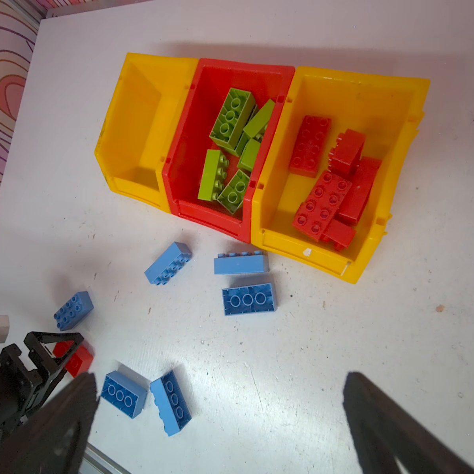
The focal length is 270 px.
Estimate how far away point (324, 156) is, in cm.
32.7
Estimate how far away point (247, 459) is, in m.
0.325
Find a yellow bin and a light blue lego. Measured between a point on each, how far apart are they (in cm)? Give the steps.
Yellow bin: pixel (369, 104), depth: about 27.1 cm
Light blue lego: pixel (125, 394), depth: about 37.9 cm
Offset in the image plane: about 44.2 cm
Depth offset = 37.9 - 27.1 = 10.8 cm
Distance = sqrt(offset in the image plane^2 + depth offset^2) = sqrt(44.2^2 + 10.8^2) = 45.5 cm
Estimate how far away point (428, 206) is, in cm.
28.4
